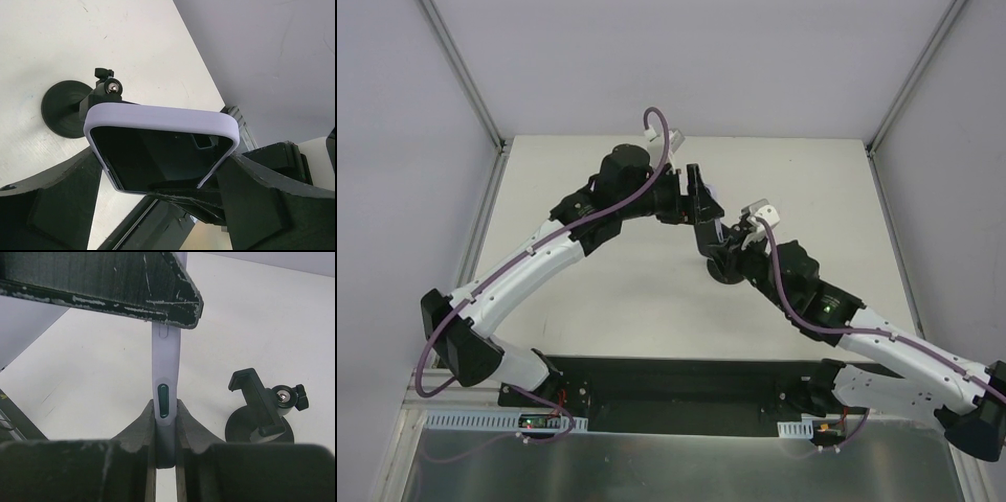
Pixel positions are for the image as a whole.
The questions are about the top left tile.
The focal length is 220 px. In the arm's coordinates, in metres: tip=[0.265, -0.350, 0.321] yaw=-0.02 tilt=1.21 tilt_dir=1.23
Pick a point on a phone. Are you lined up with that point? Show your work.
Phone: pixel (161, 157)
Spot straight below the gripper: (51, 159)
Gap right in the image ≈ -0.013 m (measured in the arm's xy plane; from this camera angle, the point appears right of the landing spot)
Gap up in the image ≈ -0.008 m
Image right, in the arm's axes = (cos(yaw), sin(yaw)) = (cos(-0.02), sin(-0.02)) = (1.000, -0.020)
Image up, in the arm's axes = (-sin(yaw), cos(yaw)) = (0.020, 1.000)
Move = gap right × image right + gap up × image up = -0.013 × (1.000, -0.020) + (-0.008) × (0.020, 1.000) = (-0.013, -0.008) m
Goal = tip + move = (0.265, -0.350) + (-0.013, -0.008) = (0.252, -0.358) m
Length of the move = √((-0.013)² + (-0.008)²) = 0.015 m
Lined up (within 0.02 m)? 0.015 < 0.02, so yes
